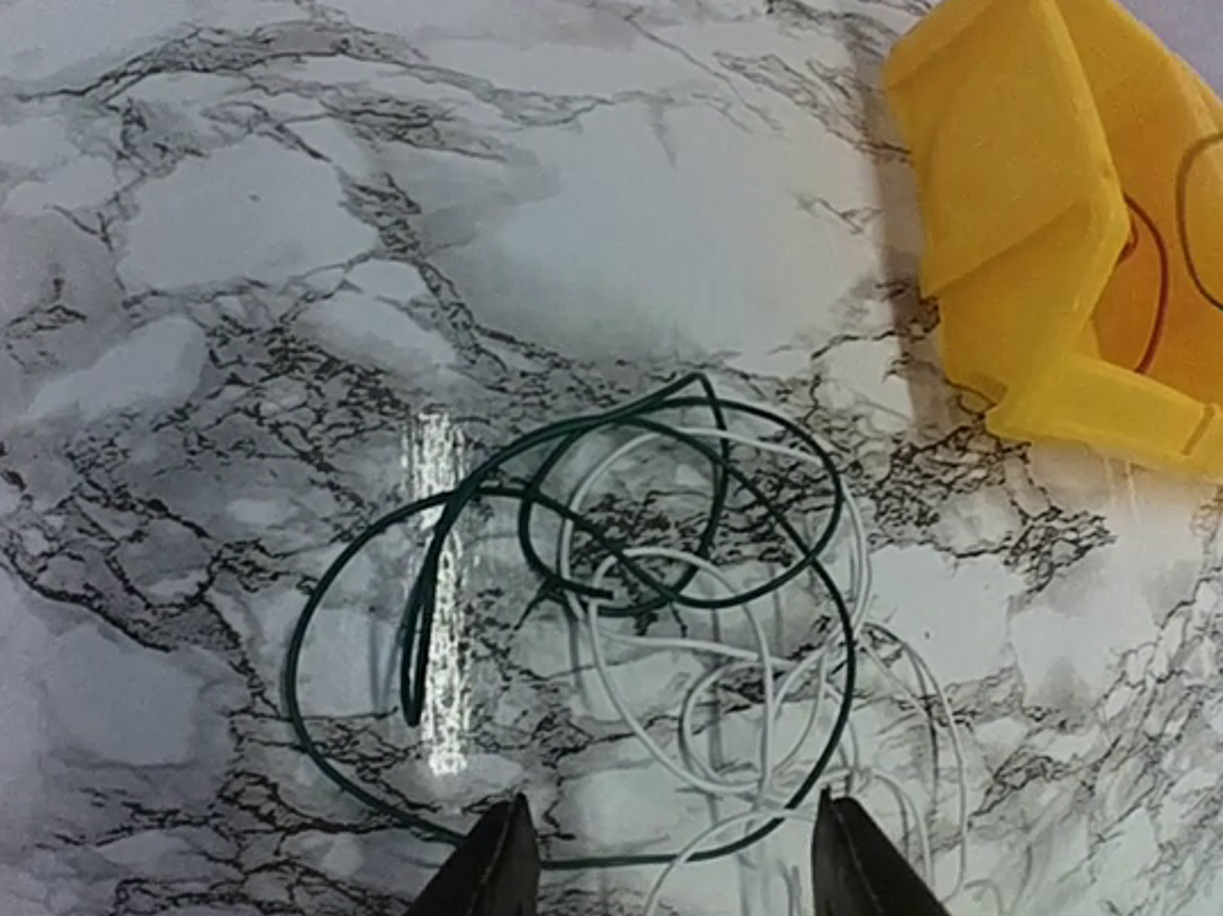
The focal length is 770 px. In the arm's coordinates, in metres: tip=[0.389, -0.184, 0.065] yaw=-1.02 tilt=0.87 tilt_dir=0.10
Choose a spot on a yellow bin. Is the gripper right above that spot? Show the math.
Yellow bin: pixel (1051, 119)
Where the gripper would land: (543, 789)
Gap right in the picture: about 0.115 m
Gap up in the picture: about 0.163 m
Picture right, in the arm's axes = (cos(yaw), sin(yaw)) = (cos(-1.02), sin(-1.02)) = (0.523, -0.852)
Picture up, in the arm's axes = (-sin(yaw), cos(yaw)) = (0.852, 0.523)
Move = gap right * picture right + gap up * picture up = 0.115 * (0.523, -0.852) + 0.163 * (0.852, 0.523) = (0.199, -0.013) m
Target = tip + move = (0.389, -0.184) + (0.199, -0.013) = (0.588, -0.197) m
Distance to move = sqrt(0.199^2 + (-0.013)^2) = 0.199 m
Lined up (within 0.02 m)? 0.199 >= 0.02, so no
